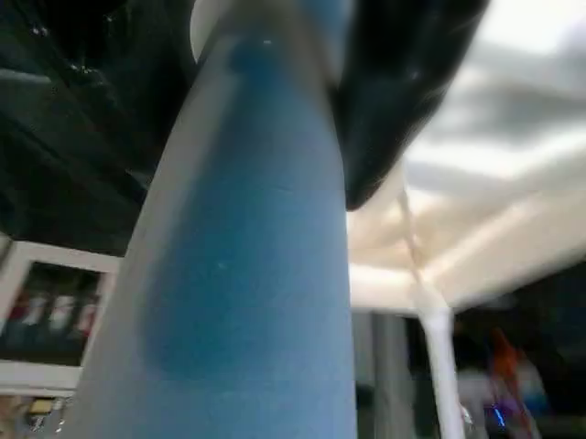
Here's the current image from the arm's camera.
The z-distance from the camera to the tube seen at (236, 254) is 56 millimetres.
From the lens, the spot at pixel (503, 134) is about 260 millimetres away.
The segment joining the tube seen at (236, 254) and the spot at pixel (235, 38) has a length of 57 millimetres.
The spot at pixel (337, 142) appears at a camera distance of 79 millimetres.
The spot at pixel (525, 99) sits 235 millimetres from the camera.
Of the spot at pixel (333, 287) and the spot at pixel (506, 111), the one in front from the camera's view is the spot at pixel (333, 287).
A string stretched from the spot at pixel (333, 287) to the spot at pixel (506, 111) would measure 239 millimetres.
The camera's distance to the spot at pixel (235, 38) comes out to 86 millimetres.
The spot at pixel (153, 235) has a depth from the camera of 61 millimetres.
